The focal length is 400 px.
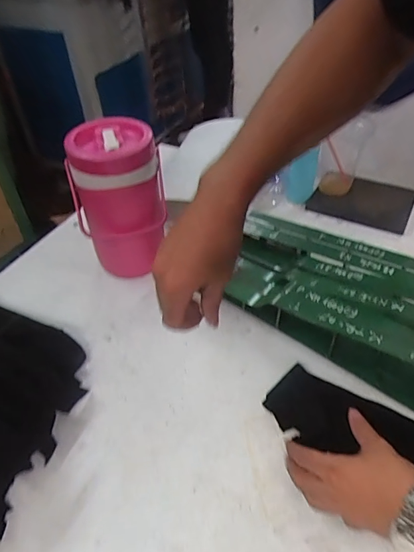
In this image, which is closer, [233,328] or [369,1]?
[369,1]

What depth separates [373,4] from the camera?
1.121ft

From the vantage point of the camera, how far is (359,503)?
1.228ft

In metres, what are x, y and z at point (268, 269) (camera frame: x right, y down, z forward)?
(0.109, -0.011, 0.704)

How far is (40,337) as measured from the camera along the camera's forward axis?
22.93 inches

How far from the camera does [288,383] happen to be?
0.566m

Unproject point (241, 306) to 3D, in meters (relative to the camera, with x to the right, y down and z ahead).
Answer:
(0.056, 0.051, 0.652)

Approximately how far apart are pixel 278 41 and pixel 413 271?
0.670 meters

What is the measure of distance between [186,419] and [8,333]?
0.918ft

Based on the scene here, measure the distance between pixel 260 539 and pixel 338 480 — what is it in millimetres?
127

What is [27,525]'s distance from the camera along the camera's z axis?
0.449m

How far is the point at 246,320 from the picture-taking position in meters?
0.647

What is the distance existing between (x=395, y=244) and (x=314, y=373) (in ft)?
1.253

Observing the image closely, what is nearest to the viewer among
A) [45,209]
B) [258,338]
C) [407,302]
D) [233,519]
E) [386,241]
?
[233,519]

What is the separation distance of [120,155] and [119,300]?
25.6cm

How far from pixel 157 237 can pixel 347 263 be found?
1.031 feet

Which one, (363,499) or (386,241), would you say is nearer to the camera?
(363,499)

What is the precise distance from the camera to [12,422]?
1.450 ft

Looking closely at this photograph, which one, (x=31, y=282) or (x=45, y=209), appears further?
(x=45, y=209)

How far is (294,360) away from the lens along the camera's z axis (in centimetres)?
58.8

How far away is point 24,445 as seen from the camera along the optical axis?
1.459ft

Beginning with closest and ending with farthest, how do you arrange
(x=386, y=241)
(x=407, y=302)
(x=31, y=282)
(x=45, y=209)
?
(x=407, y=302) < (x=31, y=282) < (x=386, y=241) < (x=45, y=209)

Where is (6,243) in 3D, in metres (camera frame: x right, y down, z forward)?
(-0.861, -0.142, 1.708)
